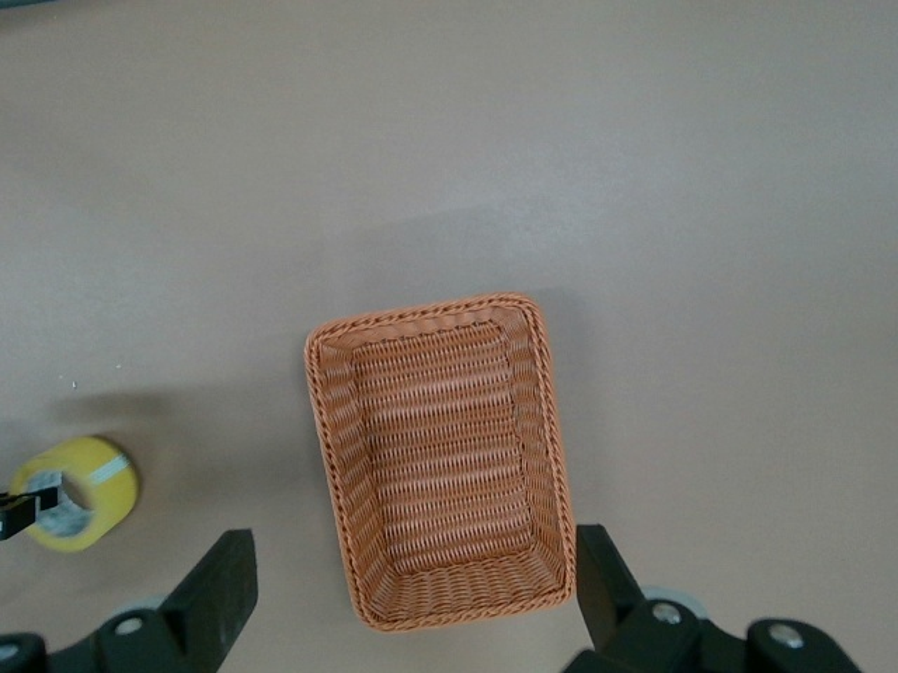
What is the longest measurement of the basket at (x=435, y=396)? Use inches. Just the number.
13.2
